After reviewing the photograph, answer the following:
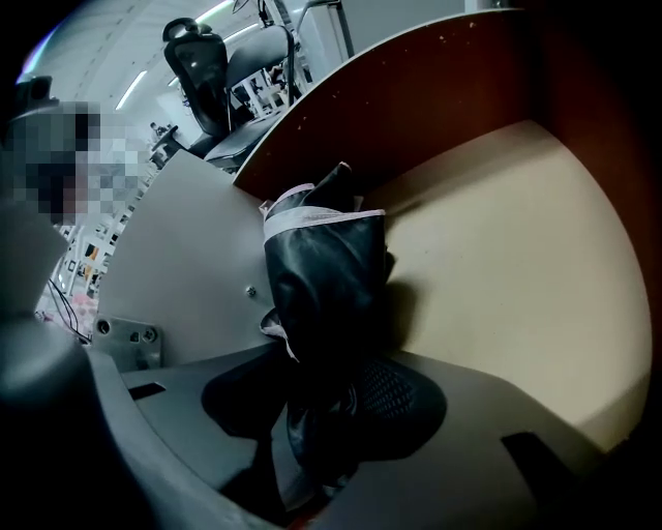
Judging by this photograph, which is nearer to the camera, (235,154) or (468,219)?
(468,219)

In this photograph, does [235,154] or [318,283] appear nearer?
[318,283]

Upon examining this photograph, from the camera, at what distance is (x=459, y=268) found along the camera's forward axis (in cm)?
8.7

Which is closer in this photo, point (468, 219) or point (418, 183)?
point (468, 219)

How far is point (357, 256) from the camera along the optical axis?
0.080 meters

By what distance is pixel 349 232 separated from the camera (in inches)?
3.18

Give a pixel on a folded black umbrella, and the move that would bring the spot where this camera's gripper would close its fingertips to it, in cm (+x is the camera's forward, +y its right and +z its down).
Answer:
(326, 269), offset (-2.7, 0.5, -5.2)

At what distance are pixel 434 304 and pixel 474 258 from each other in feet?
0.135

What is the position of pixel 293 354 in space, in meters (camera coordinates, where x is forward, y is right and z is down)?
(0.083, -0.021, 0.050)

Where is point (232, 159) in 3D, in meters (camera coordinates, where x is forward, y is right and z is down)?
(0.403, -0.318, -0.351)

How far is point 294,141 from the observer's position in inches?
3.88

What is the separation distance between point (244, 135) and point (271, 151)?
61.1cm

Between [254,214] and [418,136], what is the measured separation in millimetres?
159

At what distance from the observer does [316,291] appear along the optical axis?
77 mm

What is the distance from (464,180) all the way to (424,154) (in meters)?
0.045

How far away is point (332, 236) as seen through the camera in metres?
0.082

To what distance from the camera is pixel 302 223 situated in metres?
0.086

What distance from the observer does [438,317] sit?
0.293 feet
